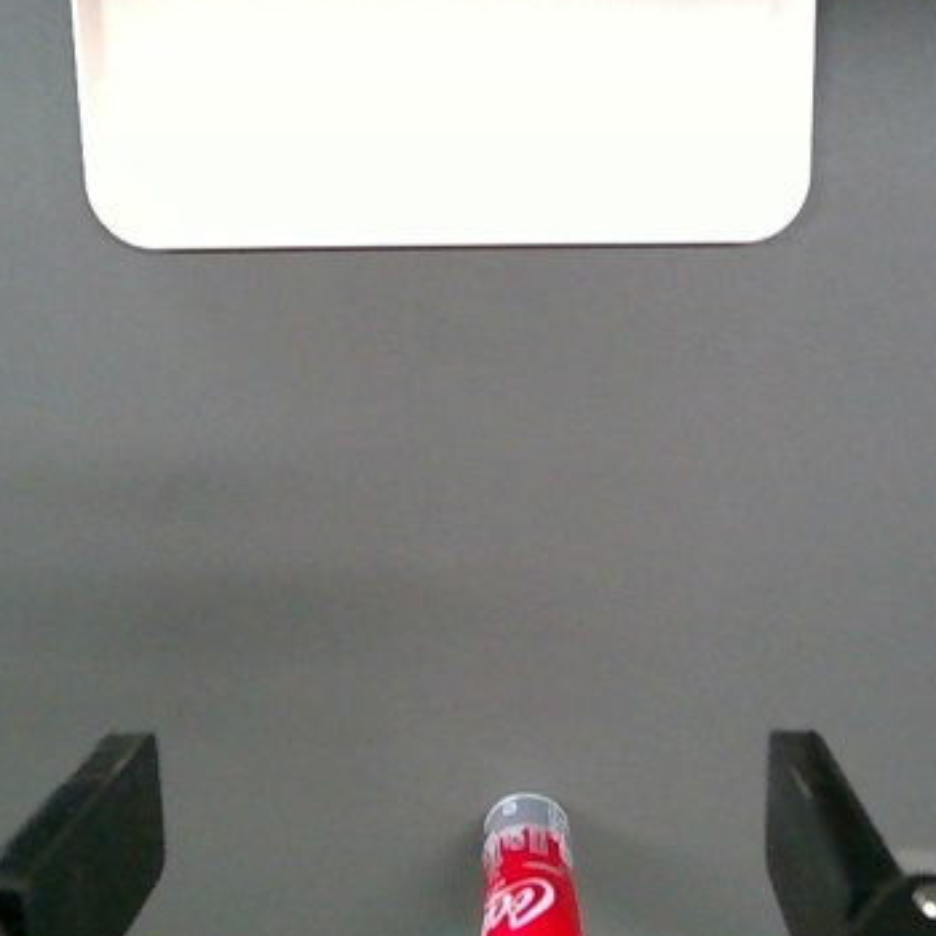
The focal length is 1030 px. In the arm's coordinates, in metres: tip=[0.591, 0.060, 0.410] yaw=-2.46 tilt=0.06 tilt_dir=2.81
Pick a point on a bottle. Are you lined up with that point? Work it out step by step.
Bottle: pixel (533, 929)
Where the gripper would land: (480, 362)
Error right in the image ≈ 0.020 m
Error up in the image ≈ -0.270 m
Image right, in the arm's axes = (cos(yaw), sin(yaw)) = (cos(-2.46), sin(-2.46)) = (-0.777, -0.630)
Image up, in the arm's axes = (-sin(yaw), cos(yaw)) = (0.630, -0.777)
Move = error right × image right + error up × image up = 0.020 × (-0.777, -0.630) + (-0.270) × (0.630, -0.777) = (-0.186, 0.197) m
New position = tip + move = (0.591, 0.060) + (-0.186, 0.197) = (0.405, 0.257) m
Distance to move = √((-0.186)² + 0.197²) = 0.271 m
Lined up (within 0.02 m)? 0.271 ≥ 0.02, so no
